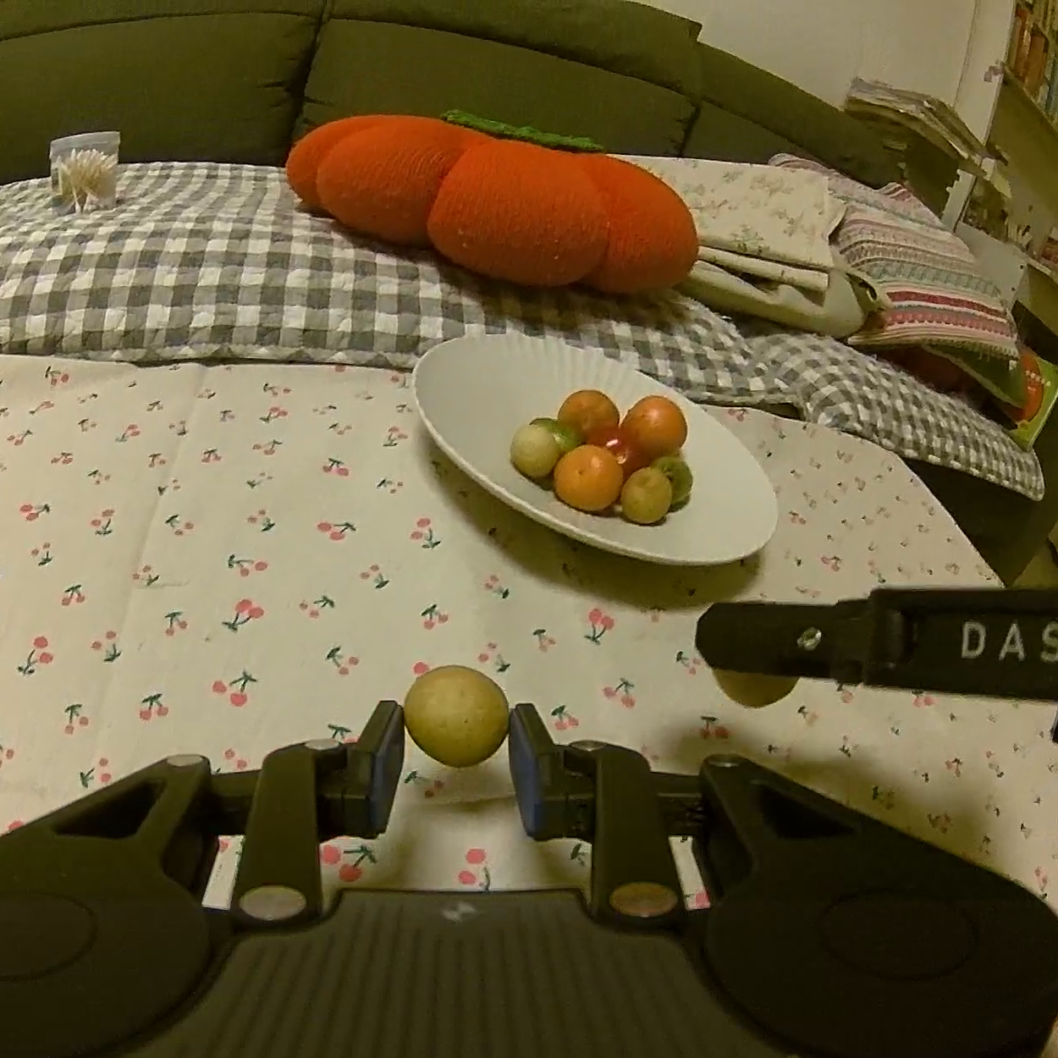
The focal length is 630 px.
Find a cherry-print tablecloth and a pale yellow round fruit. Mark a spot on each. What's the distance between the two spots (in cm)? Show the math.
Cherry-print tablecloth: pixel (128, 551), depth ≈ 24.6 cm
Pale yellow round fruit: pixel (455, 716), depth ≈ 14.6 cm
Gap in the image plane ≈ 14.7 cm
Depth gap = 24.6 - 14.6 = 10.0 cm
Total distance = √(gap in the image plane² + depth gap²) = √(14.7² + 10.0²) = 17.8 cm
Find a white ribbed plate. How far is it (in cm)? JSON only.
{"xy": [712, 526], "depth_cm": 30.4}
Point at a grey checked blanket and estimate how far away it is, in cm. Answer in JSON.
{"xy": [170, 263], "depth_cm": 35.7}
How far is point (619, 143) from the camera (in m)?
0.753
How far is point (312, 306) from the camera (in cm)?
37.8
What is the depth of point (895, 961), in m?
0.042
